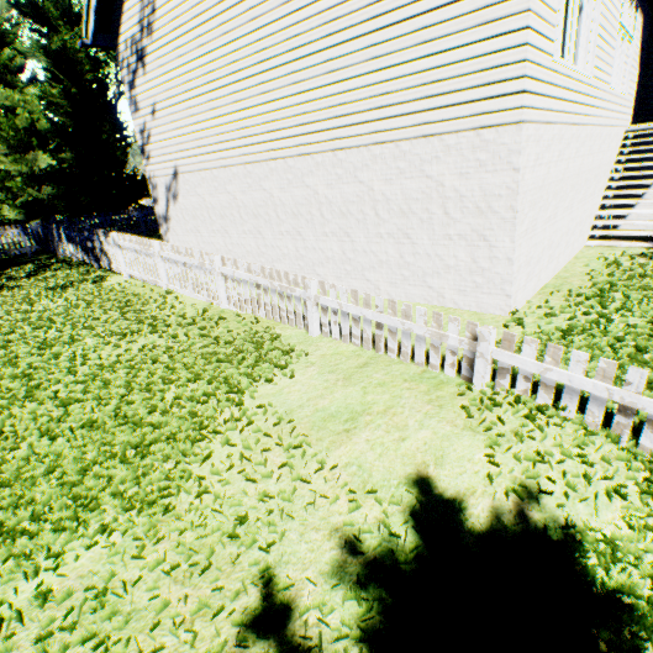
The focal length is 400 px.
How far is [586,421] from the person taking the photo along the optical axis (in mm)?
3484

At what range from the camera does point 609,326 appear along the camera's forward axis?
5.13 m

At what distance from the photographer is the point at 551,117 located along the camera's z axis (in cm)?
582

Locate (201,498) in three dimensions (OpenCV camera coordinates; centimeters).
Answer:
(-102, 141, 327)

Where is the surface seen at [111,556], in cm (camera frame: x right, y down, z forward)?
(-152, 163, 285)

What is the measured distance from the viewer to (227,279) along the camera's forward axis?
748 centimetres

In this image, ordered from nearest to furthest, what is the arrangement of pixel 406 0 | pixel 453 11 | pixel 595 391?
1. pixel 595 391
2. pixel 453 11
3. pixel 406 0

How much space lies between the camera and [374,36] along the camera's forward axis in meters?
5.78

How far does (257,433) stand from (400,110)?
5.08 meters

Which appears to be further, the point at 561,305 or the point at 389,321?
the point at 561,305

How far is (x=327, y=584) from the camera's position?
258 centimetres

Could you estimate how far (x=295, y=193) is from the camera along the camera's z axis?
7.88 metres

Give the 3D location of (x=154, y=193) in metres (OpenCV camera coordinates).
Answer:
(-4.94, -3.85, 11.48)

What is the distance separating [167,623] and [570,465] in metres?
3.14

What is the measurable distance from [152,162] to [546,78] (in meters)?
9.72

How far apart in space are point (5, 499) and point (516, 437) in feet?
14.3

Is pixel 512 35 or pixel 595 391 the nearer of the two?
pixel 595 391

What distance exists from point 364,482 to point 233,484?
111 centimetres

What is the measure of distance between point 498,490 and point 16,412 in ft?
17.3

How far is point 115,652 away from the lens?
2263mm

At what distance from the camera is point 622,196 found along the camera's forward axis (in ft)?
40.3

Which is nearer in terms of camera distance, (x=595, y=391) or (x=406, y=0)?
(x=595, y=391)

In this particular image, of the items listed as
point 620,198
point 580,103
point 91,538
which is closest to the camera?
point 91,538
